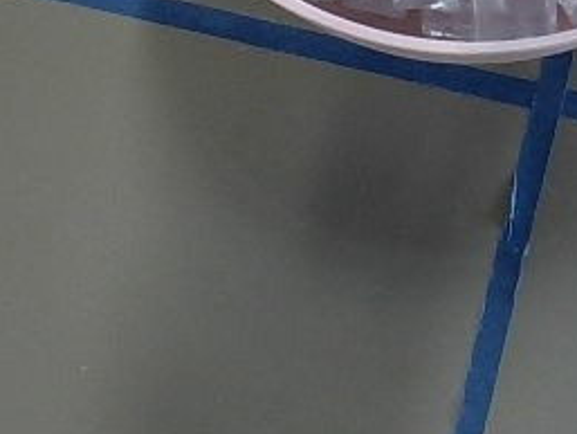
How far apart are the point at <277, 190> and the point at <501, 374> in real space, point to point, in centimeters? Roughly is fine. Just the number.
10
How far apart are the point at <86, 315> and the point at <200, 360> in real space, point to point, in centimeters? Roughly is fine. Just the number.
4
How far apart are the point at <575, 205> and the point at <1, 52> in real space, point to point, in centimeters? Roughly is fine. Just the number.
21
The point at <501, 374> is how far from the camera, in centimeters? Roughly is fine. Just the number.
35
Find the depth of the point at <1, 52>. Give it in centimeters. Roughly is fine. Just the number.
39
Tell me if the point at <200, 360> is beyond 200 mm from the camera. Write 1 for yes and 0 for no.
1
